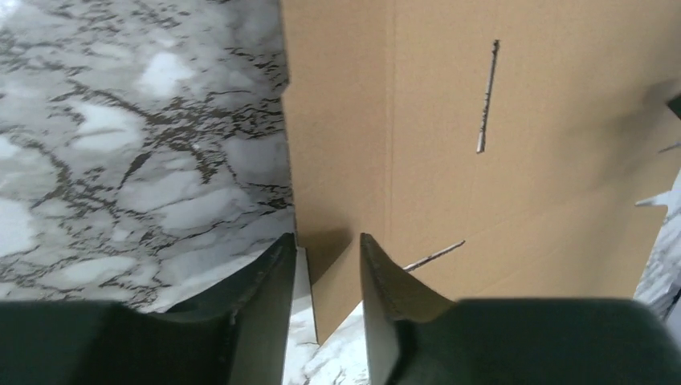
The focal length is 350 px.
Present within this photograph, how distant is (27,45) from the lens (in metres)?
0.090

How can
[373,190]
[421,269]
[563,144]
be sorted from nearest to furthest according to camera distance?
[373,190] → [421,269] → [563,144]

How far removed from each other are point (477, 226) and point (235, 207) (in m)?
0.158

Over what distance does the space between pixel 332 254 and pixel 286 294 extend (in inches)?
1.69

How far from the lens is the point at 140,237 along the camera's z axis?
12.4 cm

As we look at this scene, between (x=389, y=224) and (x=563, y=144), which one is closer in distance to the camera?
(x=389, y=224)

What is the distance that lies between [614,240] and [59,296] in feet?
1.506

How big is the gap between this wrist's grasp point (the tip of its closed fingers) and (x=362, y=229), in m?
0.028

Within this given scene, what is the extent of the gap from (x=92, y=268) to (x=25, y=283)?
0.059ft

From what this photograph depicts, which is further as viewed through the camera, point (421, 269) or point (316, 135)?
point (421, 269)

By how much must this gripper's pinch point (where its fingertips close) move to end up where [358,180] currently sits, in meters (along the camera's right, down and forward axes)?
(0.014, -0.026, 0.008)

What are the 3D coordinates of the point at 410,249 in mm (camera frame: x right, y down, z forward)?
(38, 31, 200)

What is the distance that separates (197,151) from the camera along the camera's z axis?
0.122m

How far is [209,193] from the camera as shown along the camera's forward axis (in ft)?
0.427

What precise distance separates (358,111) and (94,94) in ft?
0.296

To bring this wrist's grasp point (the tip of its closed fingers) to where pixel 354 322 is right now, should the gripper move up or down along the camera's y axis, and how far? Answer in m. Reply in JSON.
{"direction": "down", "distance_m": 0.056}

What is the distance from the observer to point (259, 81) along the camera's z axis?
123 millimetres

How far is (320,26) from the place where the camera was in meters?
0.123

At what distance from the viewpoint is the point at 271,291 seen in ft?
0.326

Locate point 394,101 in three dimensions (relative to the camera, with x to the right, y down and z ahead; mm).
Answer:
(22, -42, 152)

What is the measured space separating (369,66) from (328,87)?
20 mm

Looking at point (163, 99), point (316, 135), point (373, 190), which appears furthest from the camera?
point (373, 190)

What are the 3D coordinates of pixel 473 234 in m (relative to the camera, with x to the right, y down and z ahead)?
(0.085, 0.025, 0.228)

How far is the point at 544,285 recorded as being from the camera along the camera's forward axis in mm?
321

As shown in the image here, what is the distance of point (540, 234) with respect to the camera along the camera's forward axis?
10.89 inches

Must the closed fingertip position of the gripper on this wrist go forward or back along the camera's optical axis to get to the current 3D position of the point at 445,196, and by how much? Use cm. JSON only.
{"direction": "forward", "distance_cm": 4.8}

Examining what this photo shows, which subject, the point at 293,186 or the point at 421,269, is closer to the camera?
the point at 293,186
